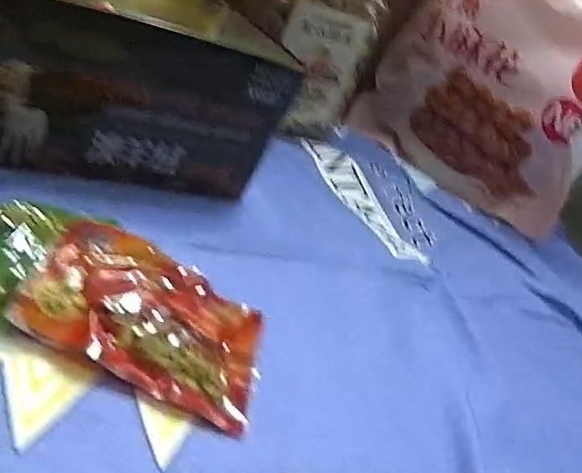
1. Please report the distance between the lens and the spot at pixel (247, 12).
45.3 cm
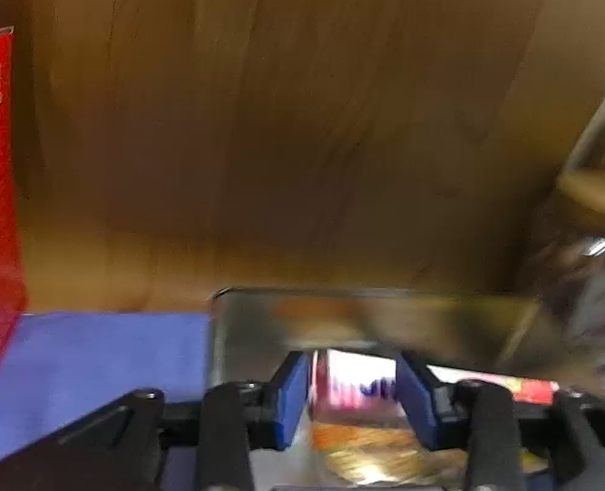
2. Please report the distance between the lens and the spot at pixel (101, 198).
29.3 cm
